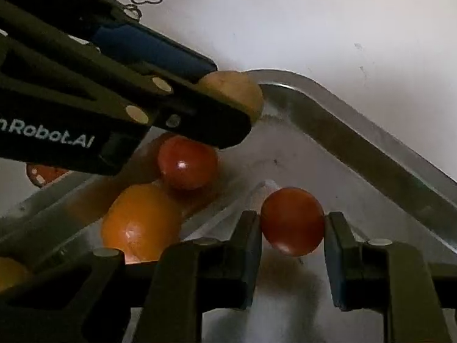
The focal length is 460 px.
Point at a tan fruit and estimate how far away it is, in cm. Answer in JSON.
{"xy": [234, 89], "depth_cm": 17.7}
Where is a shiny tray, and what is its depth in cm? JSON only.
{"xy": [409, 157], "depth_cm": 20.8}
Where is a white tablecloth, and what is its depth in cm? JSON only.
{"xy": [379, 35], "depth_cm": 29.2}
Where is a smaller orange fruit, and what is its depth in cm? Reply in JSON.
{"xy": [2, 276], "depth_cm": 13.1}
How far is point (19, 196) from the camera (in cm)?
17.3
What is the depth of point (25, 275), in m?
0.139
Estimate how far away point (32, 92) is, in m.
0.084
